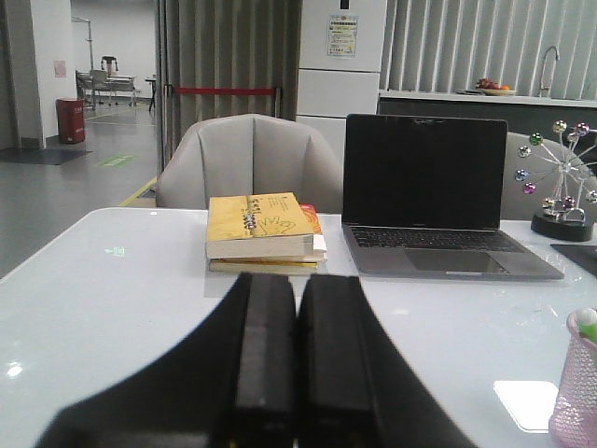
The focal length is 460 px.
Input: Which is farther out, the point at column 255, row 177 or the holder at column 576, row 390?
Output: the point at column 255, row 177
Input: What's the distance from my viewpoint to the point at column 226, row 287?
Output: roughly 608mm
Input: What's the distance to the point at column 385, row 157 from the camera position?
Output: roughly 850mm
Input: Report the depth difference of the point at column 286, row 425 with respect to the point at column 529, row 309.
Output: roughly -520mm
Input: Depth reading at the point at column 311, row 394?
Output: roughly 68mm
